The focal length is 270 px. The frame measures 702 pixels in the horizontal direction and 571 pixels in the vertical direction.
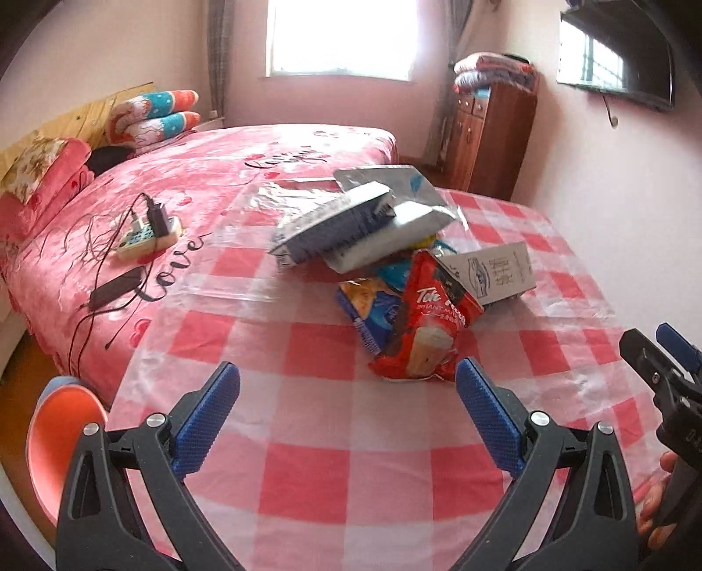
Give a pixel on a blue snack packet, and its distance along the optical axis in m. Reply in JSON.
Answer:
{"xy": [372, 313], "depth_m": 0.221}

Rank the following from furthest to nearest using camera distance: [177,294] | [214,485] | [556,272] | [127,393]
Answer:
[556,272] → [177,294] → [127,393] → [214,485]

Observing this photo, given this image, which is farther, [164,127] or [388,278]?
[164,127]

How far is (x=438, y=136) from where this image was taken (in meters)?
2.128

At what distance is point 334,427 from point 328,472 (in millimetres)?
34

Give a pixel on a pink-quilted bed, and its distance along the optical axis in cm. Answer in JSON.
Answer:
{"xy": [184, 175], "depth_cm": 81.2}

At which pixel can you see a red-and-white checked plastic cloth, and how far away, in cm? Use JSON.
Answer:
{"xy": [333, 475], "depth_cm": 14.6}

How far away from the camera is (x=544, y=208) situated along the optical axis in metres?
1.034

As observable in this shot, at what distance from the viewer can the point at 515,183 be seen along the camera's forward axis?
1.354 metres

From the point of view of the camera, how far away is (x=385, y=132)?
143.3cm

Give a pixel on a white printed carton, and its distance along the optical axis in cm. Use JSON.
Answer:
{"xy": [498, 274], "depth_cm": 24.1}

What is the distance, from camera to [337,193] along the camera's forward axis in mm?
445

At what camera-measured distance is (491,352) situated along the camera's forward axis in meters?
0.221

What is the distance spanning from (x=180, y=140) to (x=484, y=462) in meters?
2.200

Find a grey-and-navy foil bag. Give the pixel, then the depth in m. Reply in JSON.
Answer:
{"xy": [333, 224], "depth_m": 0.245}

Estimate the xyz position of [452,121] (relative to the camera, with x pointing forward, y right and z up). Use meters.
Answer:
(1.901, 0.922, 1.441)

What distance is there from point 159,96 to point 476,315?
219.2 centimetres

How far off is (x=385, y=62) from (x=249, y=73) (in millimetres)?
1363

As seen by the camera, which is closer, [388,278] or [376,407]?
[376,407]

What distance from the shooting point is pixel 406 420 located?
17.6 centimetres

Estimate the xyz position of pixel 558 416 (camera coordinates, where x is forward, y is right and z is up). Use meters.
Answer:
(0.165, 0.191, -0.116)

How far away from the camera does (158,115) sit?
1254 mm
